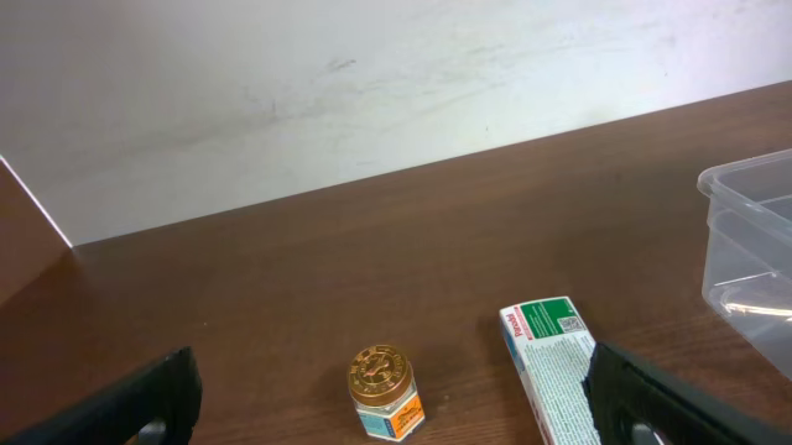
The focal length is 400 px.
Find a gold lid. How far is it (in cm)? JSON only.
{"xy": [380, 370], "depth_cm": 24.1}
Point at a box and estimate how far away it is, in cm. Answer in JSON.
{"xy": [546, 333], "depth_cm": 26.7}
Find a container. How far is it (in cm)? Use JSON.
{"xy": [746, 186], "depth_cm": 25.8}
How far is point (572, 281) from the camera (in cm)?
34.4
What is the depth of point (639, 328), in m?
0.289
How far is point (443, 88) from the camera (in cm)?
58.0
